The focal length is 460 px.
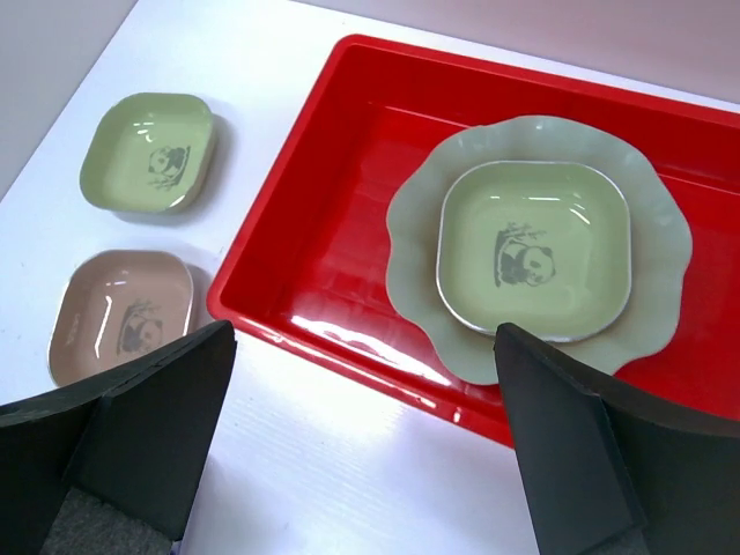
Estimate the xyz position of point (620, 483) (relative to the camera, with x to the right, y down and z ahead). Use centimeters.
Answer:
(3.8, 3.3, 7.1)

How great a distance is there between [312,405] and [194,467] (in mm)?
293

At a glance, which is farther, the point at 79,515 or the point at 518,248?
the point at 518,248

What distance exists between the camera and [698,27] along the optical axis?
0.368 metres

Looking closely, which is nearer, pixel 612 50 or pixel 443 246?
pixel 443 246

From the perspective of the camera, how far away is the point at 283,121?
50.1 cm

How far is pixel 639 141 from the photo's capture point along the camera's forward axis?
15.00 inches

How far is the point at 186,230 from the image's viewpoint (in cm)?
48.2

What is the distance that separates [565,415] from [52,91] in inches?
27.18

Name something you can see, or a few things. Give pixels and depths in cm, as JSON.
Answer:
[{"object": "red bin", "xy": [346, 208], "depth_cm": 45.4}, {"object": "pale-green scalloped dish", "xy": [658, 230], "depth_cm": 33.5}, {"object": "small yellow-green dish", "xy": [535, 250], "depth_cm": 37.1}, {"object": "olive-green dish", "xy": [148, 150], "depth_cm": 52.1}]

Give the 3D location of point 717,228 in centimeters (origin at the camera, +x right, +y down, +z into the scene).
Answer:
(28.9, -3.9, 38.5)

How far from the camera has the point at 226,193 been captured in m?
0.487

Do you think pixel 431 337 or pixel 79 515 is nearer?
pixel 79 515

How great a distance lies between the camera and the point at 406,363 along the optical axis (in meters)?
0.398

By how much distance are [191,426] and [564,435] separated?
9.0cm

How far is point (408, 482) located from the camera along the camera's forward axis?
1.220 ft

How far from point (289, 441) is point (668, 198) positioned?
0.364 m

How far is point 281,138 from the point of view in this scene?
0.496 metres
